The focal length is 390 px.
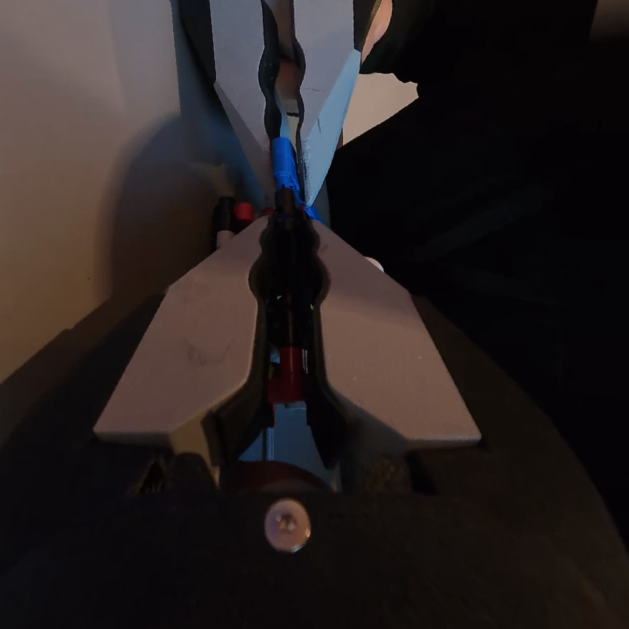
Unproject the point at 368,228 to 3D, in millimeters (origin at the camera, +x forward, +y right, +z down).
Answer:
(330, 45, -76)

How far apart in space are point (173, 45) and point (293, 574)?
19.5 centimetres

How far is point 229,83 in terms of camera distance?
5.93 inches

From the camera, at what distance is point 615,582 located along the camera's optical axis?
0.186 feet

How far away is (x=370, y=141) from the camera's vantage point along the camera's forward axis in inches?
13.68

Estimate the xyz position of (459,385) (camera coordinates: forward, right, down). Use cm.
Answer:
(7.7, 2.7, 1.2)

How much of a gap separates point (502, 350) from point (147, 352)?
250mm

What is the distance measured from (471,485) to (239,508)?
0.034 meters

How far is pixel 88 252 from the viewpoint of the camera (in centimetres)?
10.9

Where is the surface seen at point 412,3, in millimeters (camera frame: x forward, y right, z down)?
(299, 84, -264)

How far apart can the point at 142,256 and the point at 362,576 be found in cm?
11.5

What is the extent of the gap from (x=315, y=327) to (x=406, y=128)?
0.301 meters

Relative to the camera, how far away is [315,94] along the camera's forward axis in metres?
0.144

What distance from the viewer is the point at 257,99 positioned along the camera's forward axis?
14.8cm

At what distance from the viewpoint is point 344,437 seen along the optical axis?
76mm

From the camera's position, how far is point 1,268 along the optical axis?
87 millimetres

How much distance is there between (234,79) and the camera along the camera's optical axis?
0.150 meters
